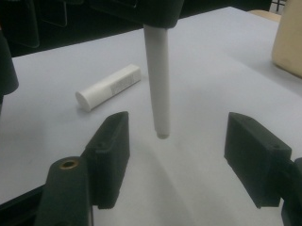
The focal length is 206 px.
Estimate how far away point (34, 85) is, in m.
0.299
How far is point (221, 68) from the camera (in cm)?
29.6
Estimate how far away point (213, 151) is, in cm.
18.9
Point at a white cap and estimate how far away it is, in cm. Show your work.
Location: (107, 87)
Endpoints: (80, 103), (140, 72)
Size in the image = sqrt((140 - 80)^2 + (103 - 72)^2) = 68 px
True size ≈ 9.0 cm
Depth = focal length * true size / size in the image = 206 * 9.0 / 68 = 27.3 cm
